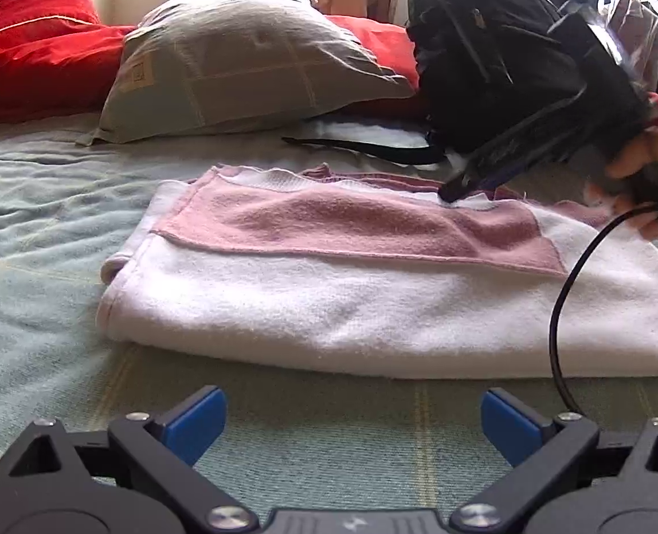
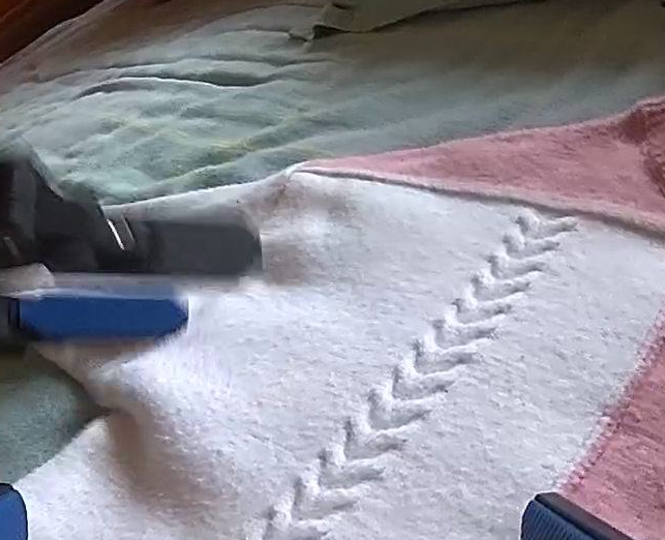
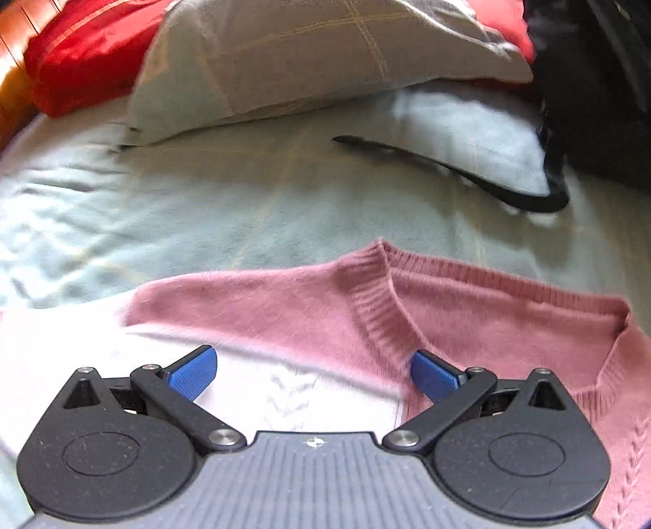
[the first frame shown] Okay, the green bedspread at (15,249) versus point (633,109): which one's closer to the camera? Point (633,109).
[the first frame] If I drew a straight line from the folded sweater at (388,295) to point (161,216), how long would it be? 7.1 in.
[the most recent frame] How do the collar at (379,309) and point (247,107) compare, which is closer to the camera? The collar at (379,309).
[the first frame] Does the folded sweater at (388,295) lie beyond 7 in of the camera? Yep.
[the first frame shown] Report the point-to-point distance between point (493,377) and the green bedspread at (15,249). 14.3 in.
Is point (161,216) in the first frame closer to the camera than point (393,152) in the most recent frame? Nope.
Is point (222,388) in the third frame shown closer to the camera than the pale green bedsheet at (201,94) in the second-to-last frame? Yep.
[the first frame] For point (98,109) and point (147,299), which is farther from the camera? Point (98,109).
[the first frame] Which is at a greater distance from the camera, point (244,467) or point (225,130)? Point (225,130).
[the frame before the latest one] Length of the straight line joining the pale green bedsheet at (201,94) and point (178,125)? 1.8 in.
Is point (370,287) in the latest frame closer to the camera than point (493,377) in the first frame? Yep.
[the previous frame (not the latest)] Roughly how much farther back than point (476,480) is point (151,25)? 25.5 in.
